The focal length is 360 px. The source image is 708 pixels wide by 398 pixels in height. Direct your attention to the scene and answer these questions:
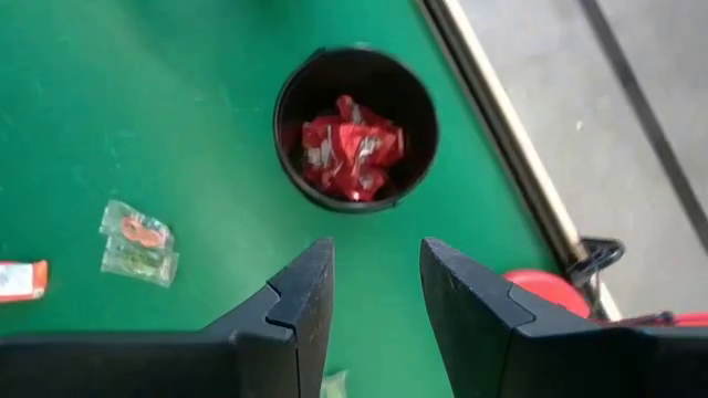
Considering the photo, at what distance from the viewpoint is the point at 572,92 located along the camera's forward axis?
1.388m

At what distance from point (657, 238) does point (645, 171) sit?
25.8 cm

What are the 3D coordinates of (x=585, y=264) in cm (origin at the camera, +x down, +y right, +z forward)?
(8.0, 27.3, 41.8)

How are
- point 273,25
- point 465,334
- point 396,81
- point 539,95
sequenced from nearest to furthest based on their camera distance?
point 465,334
point 396,81
point 273,25
point 539,95

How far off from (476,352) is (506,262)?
400 millimetres

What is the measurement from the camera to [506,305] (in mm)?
66

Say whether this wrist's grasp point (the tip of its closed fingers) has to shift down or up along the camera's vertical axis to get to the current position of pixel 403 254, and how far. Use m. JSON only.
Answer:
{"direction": "down", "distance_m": 0.050}

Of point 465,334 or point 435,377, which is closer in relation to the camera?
point 465,334

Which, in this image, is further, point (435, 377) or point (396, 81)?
point (435, 377)

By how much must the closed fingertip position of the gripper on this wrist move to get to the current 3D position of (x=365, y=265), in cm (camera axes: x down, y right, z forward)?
(6.2, 0.5, 30.9)

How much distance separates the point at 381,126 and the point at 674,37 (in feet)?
5.826

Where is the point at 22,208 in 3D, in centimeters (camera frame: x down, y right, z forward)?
(1.3, -35.7, 38.6)

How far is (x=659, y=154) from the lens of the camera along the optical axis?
55.22 inches

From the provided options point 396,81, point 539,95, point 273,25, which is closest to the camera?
point 396,81

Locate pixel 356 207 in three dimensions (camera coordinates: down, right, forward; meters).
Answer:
(0.009, 0.004, 0.307)

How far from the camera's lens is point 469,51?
440mm

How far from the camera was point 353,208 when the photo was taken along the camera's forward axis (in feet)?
1.014

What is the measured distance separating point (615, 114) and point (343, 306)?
1.505 metres

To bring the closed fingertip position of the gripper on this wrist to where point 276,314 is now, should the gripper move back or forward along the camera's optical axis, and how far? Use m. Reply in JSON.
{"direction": "back", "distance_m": 0.047}

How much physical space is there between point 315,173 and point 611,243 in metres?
0.365

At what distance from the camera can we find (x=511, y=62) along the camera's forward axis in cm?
137.1

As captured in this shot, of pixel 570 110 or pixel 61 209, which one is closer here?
pixel 61 209

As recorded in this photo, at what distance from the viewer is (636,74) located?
1.427 meters

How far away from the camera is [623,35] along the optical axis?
1.438m

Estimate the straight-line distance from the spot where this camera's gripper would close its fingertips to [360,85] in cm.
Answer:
29.8

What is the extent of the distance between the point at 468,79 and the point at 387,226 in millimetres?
208

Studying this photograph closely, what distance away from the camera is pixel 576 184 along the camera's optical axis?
134.8 centimetres
